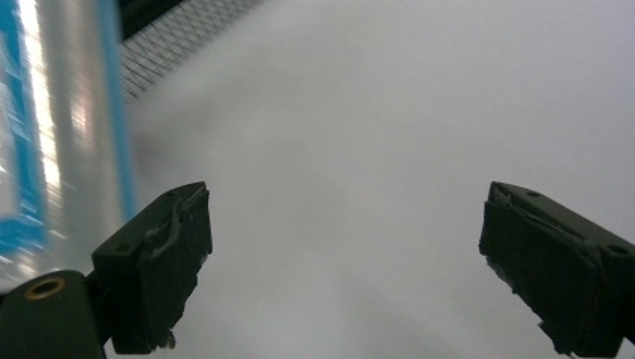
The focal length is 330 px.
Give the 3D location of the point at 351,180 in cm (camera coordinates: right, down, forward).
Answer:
(2.4, 0.1, 23.0)

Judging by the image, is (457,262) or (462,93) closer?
(457,262)

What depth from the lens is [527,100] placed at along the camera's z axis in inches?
8.96

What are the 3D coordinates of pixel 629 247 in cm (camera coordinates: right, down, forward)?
(5.9, 1.3, 6.1)

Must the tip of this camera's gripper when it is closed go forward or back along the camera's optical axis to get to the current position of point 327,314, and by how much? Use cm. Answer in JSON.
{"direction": "forward", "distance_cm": 6.9}

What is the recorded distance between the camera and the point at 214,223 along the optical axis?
0.240 metres

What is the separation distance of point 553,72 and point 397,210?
0.521ft

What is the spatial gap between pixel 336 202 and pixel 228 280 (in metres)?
0.087

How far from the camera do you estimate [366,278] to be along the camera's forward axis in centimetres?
18.7

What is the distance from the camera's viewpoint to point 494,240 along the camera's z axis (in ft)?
0.282

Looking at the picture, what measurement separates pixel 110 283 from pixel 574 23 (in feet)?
1.132

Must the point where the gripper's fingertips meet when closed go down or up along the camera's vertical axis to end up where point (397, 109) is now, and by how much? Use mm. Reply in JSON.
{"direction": "up", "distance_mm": 61}

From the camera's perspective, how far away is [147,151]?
313 mm

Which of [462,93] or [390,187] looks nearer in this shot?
[390,187]

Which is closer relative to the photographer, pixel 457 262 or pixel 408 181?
pixel 457 262

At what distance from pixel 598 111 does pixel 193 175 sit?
29.6cm

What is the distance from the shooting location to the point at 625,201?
6.78 inches

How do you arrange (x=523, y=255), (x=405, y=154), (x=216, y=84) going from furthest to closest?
(x=216, y=84), (x=405, y=154), (x=523, y=255)

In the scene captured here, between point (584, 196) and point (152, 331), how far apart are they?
0.708ft

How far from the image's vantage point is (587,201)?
0.178 m

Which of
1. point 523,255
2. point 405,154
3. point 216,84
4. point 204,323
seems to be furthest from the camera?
point 216,84

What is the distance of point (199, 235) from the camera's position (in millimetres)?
87

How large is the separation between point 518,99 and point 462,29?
0.102 m

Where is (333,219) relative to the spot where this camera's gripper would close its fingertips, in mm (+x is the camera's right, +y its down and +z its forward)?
(2, 20, 103)

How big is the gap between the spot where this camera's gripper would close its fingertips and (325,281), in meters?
0.097

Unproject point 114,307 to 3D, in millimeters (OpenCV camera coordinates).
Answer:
(-40, 25, 64)

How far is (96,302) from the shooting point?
6.2cm
